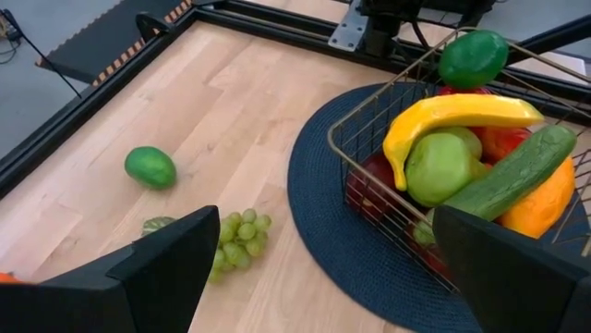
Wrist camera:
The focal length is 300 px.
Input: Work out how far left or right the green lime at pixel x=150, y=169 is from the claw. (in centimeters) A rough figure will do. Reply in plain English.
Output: The left/right displacement of the green lime at pixel x=150, y=169 relative to the tool tip is 19 centimeters left.
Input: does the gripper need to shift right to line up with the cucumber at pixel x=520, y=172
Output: yep
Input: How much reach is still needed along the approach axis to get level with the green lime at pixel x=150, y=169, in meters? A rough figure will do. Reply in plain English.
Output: Projected onto the approach axis, the distance from the fingertips to the green lime at pixel x=150, y=169 comes to 0.24 meters.
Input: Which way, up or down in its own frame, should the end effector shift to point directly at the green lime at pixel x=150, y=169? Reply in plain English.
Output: To aim directly at the green lime at pixel x=150, y=169, the end effector must shift, in its own frame, down.
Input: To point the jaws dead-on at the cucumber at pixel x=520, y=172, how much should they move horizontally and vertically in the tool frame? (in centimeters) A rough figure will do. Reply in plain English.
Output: The sideways and vertical offset from the gripper's axis to the cucumber at pixel x=520, y=172 is 18 centimeters right and 3 centimeters down.
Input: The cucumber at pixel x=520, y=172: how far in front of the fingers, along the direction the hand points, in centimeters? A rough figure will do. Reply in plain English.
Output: For the fingertips to be even with the cucumber at pixel x=520, y=172, the arm must advance 14 centimeters.
